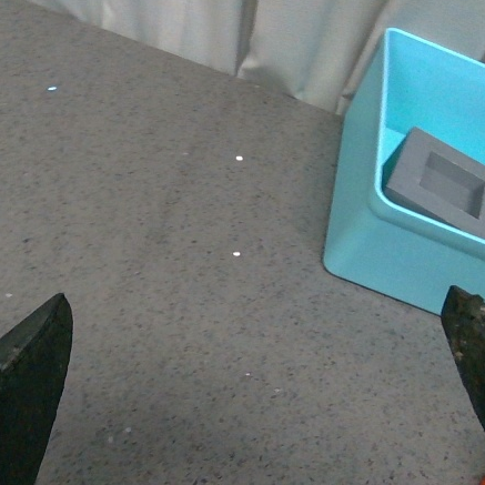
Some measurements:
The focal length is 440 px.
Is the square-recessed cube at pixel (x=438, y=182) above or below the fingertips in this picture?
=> In the picture, the square-recessed cube at pixel (x=438, y=182) is above the fingertips.
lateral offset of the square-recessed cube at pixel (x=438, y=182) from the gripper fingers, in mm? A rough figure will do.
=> The lateral move that lines the hand up with the square-recessed cube at pixel (x=438, y=182) is 173 mm right.
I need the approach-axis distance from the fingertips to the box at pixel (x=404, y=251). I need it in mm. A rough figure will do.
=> Measured along the approach axis, the fingertips are short of the box at pixel (x=404, y=251) by 177 mm.
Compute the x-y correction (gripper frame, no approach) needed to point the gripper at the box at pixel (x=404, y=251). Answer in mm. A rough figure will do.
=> Aligning the claw with the box at pixel (x=404, y=251) in gripper coordinates takes 125 mm right and 102 mm down.
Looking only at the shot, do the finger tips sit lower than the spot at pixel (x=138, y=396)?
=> No.
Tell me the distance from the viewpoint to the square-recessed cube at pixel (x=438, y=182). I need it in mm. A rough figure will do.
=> The distance from the camera to the square-recessed cube at pixel (x=438, y=182) comes out to 352 mm.
